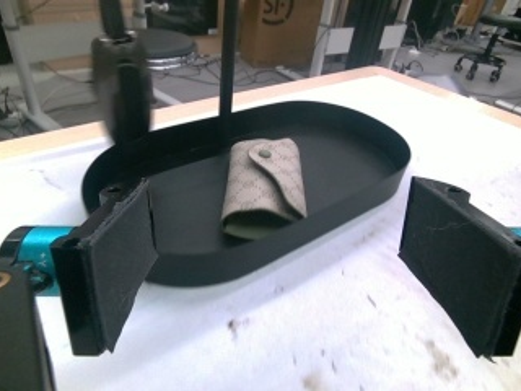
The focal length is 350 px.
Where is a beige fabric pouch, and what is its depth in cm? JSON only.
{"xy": [266, 191], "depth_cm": 25.4}
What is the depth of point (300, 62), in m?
2.721
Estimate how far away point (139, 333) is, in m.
0.191
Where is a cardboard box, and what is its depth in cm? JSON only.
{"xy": [279, 20], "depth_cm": 245.3}
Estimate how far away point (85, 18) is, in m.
1.612
